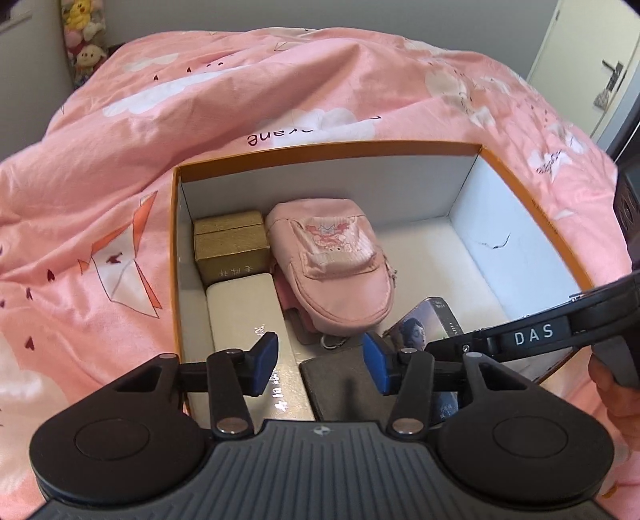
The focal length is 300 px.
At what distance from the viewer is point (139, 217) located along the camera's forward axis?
25.5cm

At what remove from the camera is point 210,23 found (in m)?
1.190

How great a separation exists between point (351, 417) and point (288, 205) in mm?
172

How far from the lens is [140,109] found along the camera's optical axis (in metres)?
0.282

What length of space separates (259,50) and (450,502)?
61.4 cm

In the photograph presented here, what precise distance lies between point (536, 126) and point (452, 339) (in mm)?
793

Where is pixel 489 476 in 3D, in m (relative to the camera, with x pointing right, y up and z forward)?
(0.032, -0.040, 0.039)

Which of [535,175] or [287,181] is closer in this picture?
[287,181]

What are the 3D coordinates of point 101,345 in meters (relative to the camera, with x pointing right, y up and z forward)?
(-0.178, -0.063, 0.188)

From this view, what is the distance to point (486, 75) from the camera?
80.7 cm

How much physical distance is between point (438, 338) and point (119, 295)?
259 mm

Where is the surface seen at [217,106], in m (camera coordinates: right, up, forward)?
(-0.124, 0.192, 0.304)

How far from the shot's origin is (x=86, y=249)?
0.227 m

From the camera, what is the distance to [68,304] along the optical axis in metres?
0.196

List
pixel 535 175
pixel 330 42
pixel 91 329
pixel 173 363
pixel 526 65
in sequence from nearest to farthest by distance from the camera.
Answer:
pixel 173 363 < pixel 91 329 < pixel 330 42 < pixel 535 175 < pixel 526 65

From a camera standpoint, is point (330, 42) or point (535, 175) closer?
point (330, 42)

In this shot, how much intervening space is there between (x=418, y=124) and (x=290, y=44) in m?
0.327

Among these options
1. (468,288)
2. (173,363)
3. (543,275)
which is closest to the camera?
(173,363)

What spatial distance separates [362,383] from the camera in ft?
0.647

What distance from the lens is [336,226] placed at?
24.9 centimetres

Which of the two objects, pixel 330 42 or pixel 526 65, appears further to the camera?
pixel 526 65

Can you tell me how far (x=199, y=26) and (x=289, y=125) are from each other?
1.606 m

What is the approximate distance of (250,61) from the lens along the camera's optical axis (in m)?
0.419
